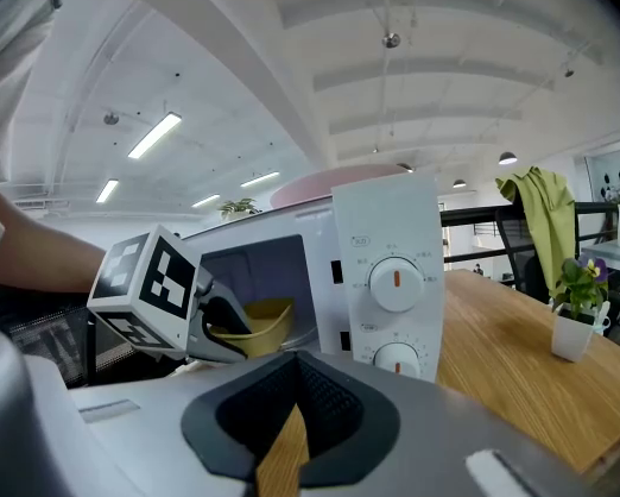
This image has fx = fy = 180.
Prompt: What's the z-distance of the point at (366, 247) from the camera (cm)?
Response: 13.5

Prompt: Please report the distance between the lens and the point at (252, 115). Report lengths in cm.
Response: 287.2

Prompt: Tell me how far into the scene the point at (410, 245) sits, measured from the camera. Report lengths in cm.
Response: 12.5

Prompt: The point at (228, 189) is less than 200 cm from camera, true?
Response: No.

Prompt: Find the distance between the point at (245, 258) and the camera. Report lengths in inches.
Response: 20.1

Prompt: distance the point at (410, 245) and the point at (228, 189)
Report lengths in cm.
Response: 626.8

